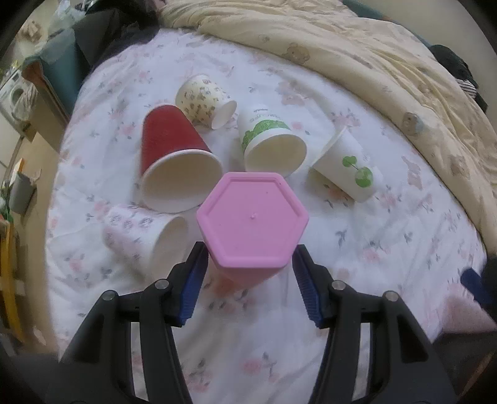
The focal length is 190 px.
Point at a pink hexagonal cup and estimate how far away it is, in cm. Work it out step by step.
Location: (252, 220)
Opposite edges: (220, 180), (282, 268)
Size in the image = sqrt((282 - 220)^2 + (268 - 180)^2) = 108 px
True size ≈ 4.9 cm
Distance = focal length * true size / size in the image = 190 * 4.9 / 108 = 8.6 cm
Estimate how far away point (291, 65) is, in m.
0.35
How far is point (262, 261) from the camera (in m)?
0.08
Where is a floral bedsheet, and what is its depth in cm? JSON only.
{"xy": [409, 240], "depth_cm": 20.4}
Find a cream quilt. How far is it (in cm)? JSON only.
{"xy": [378, 61], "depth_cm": 32.1}
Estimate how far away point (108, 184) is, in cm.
21.5
